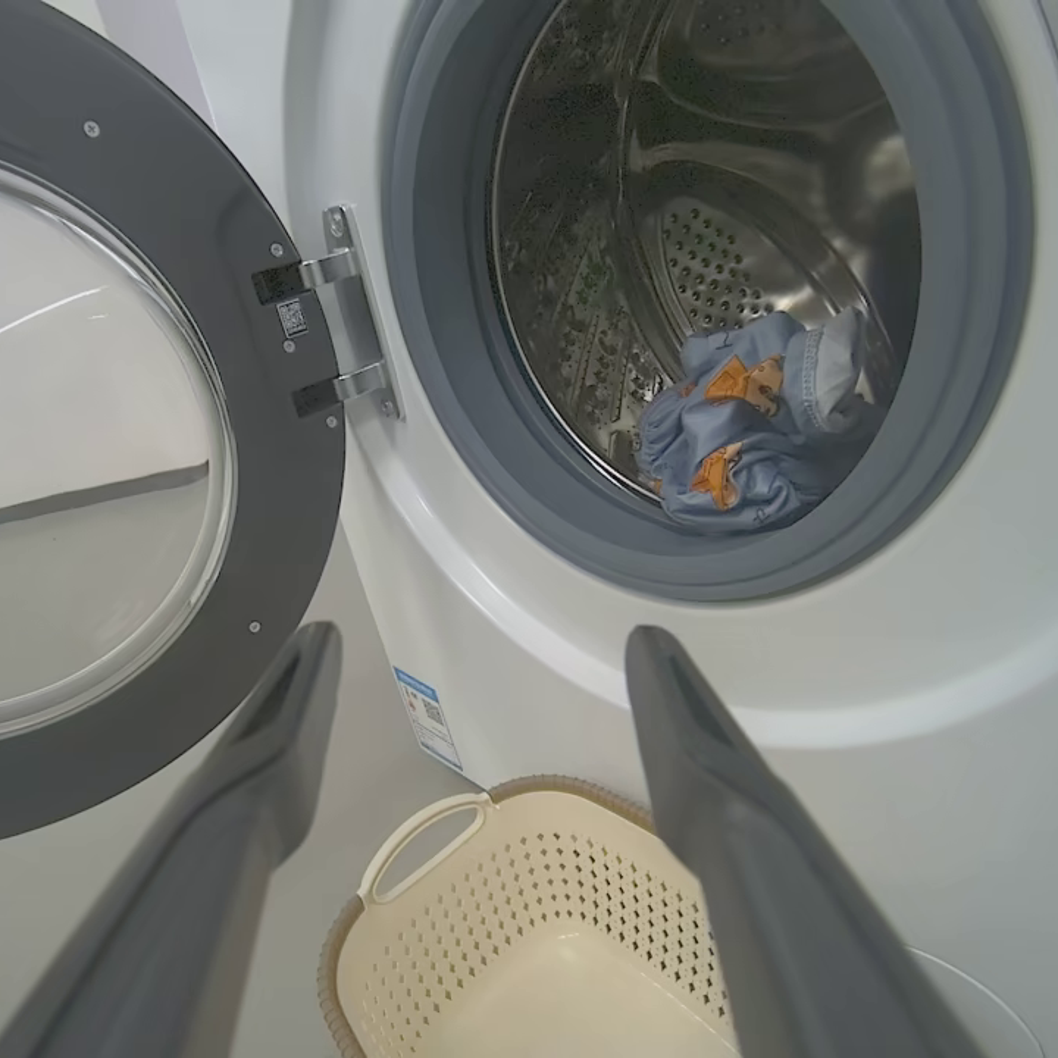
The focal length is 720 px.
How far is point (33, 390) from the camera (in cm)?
41.3
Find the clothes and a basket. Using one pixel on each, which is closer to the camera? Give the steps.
Clothes: at (751, 426), depth ≈ 39.3 cm
Basket: at (520, 941), depth ≈ 57.0 cm
Comparison: 39.3 < 57.0
Closer to the camera: clothes
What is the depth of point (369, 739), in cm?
84.2
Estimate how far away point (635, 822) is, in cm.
48.5
